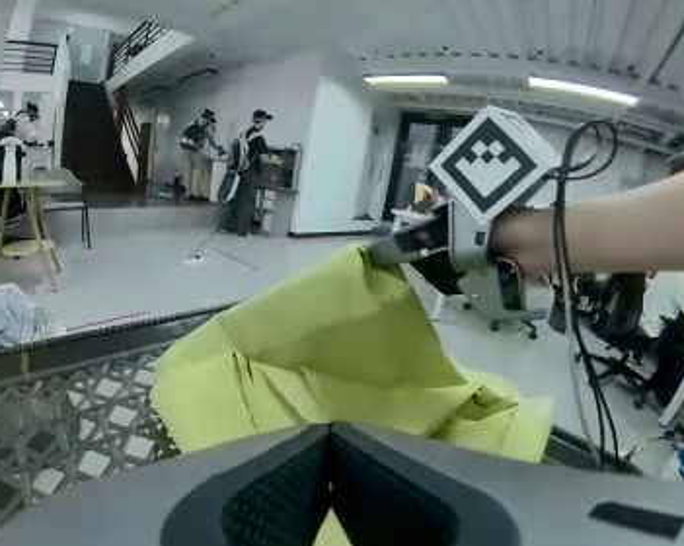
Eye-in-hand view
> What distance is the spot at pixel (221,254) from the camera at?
2.820 meters
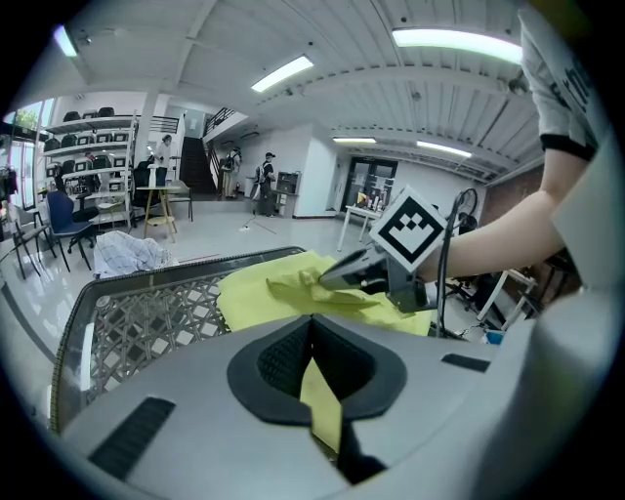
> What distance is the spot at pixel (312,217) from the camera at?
4.722 meters
